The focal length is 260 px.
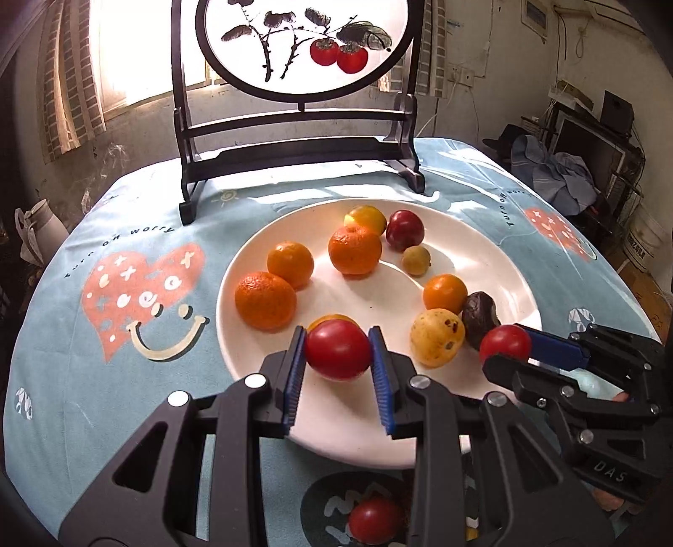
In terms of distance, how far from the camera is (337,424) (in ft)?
0.431

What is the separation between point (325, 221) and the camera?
0.266 m

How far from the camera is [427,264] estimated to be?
0.222 m

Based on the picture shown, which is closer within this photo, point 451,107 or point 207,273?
point 207,273

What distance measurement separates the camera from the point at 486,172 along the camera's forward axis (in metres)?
0.439

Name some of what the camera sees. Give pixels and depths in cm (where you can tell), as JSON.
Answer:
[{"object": "red tomato", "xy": [337, 349], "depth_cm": 10.3}, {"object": "blue patterned tablecloth", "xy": [126, 358], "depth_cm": 14.9}, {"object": "dark red plum", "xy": [405, 230], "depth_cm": 23.8}, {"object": "white plate", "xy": [379, 295], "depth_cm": 21.5}, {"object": "round persimmon painting", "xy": [303, 42]}]

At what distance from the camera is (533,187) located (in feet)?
2.506

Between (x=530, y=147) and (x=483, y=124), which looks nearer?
(x=530, y=147)

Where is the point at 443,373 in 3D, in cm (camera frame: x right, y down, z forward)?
(7.5, 7.5, 16.0)

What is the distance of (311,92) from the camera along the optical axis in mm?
298

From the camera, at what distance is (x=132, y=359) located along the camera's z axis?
150mm

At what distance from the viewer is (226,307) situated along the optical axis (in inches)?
6.53

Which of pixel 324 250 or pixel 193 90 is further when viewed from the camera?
pixel 193 90

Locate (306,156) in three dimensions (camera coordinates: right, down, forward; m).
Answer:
(-0.046, -0.166, 0.364)

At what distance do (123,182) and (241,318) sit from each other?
19.29 inches

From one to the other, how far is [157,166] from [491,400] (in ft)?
2.056

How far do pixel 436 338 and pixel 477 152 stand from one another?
572 millimetres

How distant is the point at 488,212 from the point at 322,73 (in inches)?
12.11
